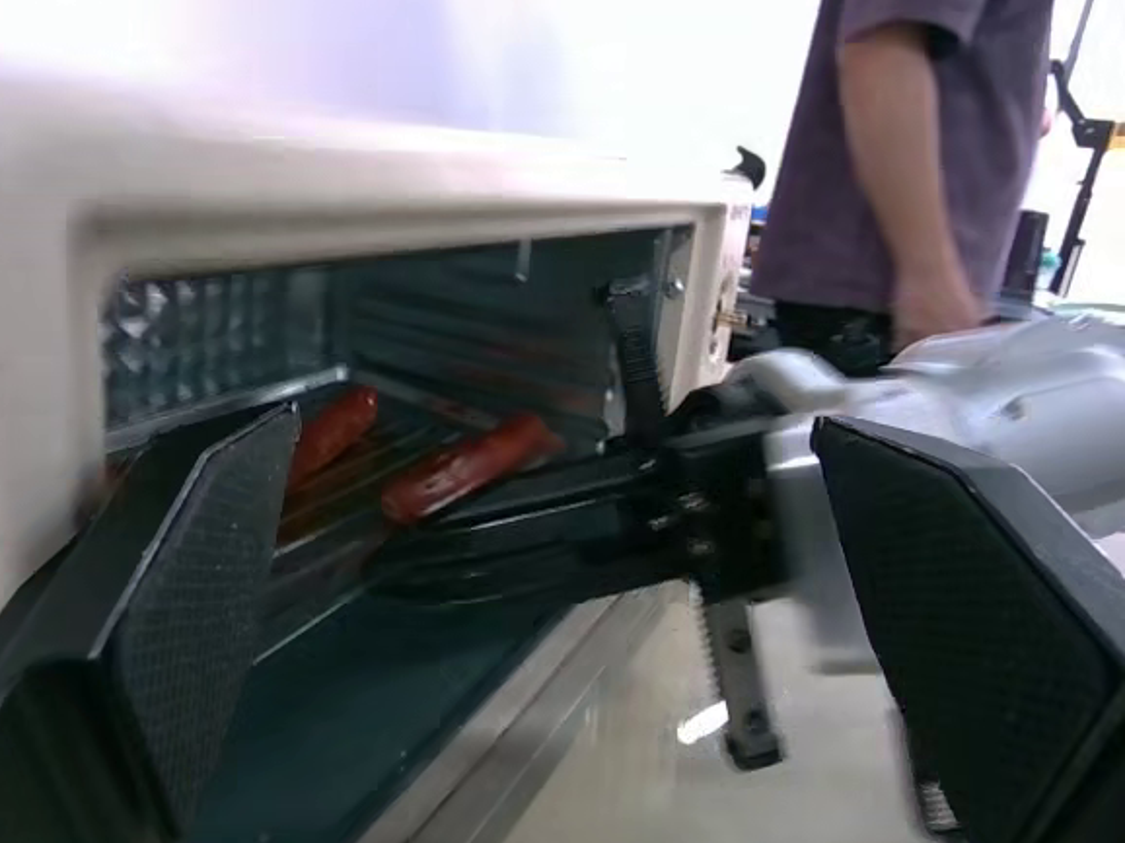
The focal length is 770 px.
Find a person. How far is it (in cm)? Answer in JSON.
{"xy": [929, 113], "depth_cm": 79.2}
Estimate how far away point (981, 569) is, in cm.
6.9
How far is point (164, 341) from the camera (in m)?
0.360
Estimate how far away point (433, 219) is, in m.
0.151
